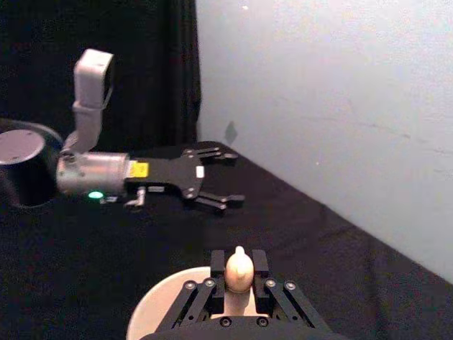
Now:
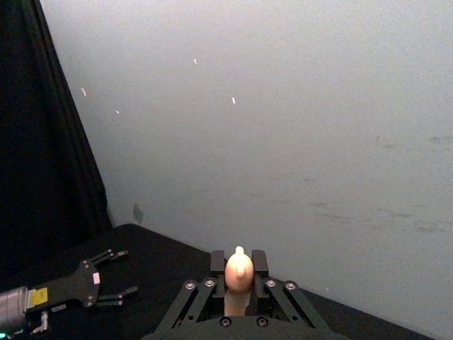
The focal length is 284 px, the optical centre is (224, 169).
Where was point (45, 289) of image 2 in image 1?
[146, 164]
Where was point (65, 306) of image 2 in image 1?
[163, 189]
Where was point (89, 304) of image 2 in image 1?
[189, 196]
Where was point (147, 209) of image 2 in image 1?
[243, 130]
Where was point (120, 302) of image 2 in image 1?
[222, 207]
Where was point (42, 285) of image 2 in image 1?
[144, 160]
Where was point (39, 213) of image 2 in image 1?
[136, 106]
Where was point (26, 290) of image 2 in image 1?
[128, 158]
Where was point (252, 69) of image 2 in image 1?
out of view
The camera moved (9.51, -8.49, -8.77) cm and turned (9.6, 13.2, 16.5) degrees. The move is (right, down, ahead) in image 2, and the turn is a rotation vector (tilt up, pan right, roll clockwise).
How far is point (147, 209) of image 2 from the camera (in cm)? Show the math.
In image 1: (243, 130)
Lens distortion: small
Without the rotation = (243, 130) rotated by (-9.6, -13.2, -16.5) degrees = (173, 183)
Disparity in x = 173 - 147 = 26 px
Pixels from centre = 173 - 224 = -51 px
Depth = (focal length * move right - pixels from centre * move ahead) / disparity = (284 * 9.51 - (-51) * (-8.77)) / 26 = (2700.84 - 447.27) / 26 = 2253.57 / 26 = 86.7 cm
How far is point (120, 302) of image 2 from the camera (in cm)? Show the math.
In image 1: (222, 207)
Lens distortion: small
Without the rotation = (222, 207) rotated by (-9.6, -13.2, -16.5) degrees = (174, 267)
Disparity in x = 174 - 120 = 54 px
Pixels from centre = 174 - 224 = -50 px
Depth = (focal length * move right - pixels from centre * move ahead) / disparity = (284 * 9.51 - (-50) * (-8.77)) / 54 = (2700.84 - 438.5) / 54 = 2262.34 / 54 = 41.9 cm
